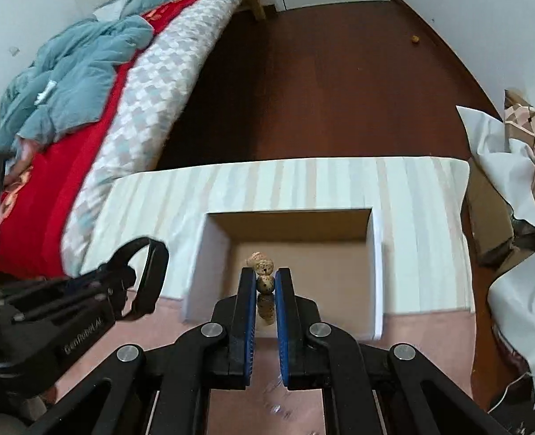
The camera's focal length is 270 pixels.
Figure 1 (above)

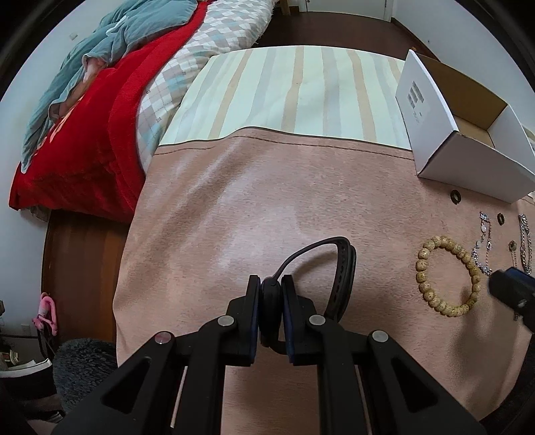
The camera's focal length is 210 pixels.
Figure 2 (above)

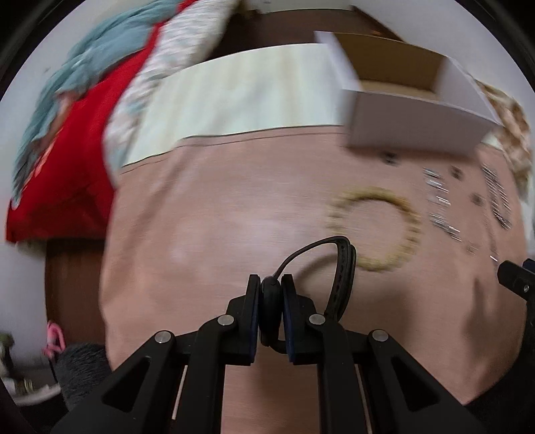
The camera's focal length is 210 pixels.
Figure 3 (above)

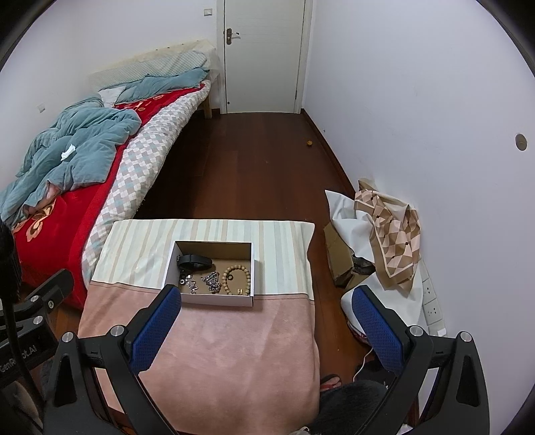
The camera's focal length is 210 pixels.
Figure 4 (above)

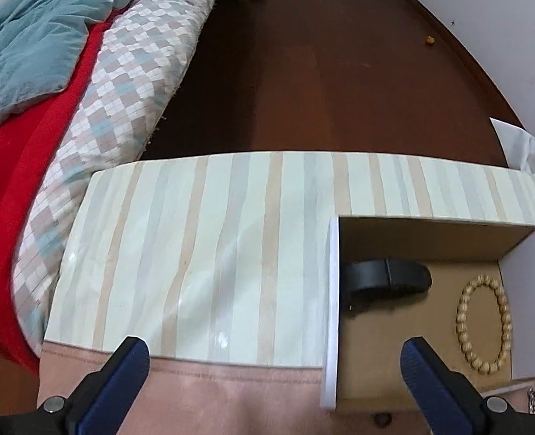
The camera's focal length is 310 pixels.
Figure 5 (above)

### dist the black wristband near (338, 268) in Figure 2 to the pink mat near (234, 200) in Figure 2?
9.7 cm

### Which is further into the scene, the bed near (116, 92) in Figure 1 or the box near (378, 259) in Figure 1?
The bed

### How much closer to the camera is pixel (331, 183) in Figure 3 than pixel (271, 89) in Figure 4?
170.2 cm

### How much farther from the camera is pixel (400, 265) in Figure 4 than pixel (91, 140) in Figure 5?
26.9 cm

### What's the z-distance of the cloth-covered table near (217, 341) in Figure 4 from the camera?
35.4 cm

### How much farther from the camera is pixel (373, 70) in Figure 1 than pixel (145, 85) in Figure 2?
88.2 cm

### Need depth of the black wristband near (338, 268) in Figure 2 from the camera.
10.8 cm

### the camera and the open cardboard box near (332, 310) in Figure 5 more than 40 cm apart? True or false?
False

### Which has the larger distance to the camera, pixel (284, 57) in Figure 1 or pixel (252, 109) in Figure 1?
Pixel (284, 57) in Figure 1

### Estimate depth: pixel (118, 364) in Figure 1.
5.4 cm

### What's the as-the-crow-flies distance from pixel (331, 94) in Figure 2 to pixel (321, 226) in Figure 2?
14.7 cm

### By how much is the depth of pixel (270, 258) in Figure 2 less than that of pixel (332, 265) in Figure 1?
14.3 cm

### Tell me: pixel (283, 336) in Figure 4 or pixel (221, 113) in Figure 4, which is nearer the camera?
Pixel (283, 336) in Figure 4

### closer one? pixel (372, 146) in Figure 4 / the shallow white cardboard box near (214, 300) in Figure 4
The shallow white cardboard box near (214, 300) in Figure 4

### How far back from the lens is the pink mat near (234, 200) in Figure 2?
16.4 cm

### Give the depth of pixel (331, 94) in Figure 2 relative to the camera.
17.9 cm

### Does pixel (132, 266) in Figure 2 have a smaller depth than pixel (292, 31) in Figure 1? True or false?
True

